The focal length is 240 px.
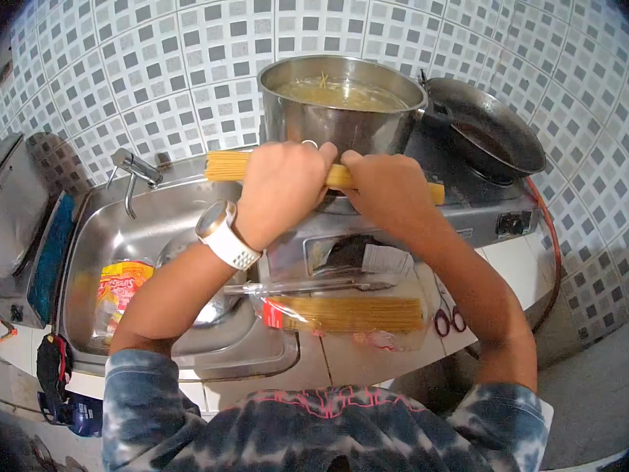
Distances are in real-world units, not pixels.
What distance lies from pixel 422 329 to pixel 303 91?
46.9cm

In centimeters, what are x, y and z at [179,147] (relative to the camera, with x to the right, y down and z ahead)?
(-35.7, -23.2, 54.1)

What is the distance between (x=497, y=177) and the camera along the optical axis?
459 mm

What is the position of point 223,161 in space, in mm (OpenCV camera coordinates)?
(-93, -76, 226)

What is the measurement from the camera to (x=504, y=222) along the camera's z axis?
43.2 cm

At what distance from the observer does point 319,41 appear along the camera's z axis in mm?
404

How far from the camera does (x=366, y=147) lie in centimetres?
36.4

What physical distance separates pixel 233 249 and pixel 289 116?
24.2 cm

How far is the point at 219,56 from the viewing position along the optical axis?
0.38m

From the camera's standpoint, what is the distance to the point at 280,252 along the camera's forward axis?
0.37 meters

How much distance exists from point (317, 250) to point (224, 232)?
0.20 metres

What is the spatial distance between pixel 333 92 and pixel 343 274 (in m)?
0.33

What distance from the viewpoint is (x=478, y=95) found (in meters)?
0.51

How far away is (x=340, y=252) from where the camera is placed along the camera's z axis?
1.225 feet

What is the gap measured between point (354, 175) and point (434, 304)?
0.30m

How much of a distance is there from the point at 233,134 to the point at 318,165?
1.535 ft

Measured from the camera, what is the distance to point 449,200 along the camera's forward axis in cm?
41.1

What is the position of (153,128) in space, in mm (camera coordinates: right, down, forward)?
(-405, -268, 464)
